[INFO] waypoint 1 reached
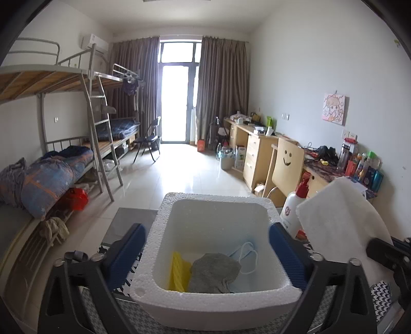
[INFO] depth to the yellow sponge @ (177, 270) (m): 0.209
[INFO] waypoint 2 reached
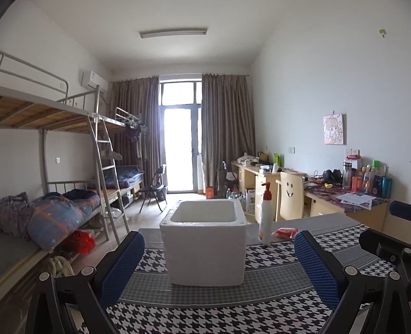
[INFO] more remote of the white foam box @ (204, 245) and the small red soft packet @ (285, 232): small red soft packet
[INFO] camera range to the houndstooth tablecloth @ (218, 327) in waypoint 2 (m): 0.223
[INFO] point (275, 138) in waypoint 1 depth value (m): 1.648
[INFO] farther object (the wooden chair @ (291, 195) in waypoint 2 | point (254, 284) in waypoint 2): wooden chair @ (291, 195) in waypoint 2
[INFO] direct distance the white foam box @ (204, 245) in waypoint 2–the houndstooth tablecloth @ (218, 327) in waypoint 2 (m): 0.166
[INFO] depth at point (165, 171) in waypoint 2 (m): 4.009
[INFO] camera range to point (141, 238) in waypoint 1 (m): 0.100
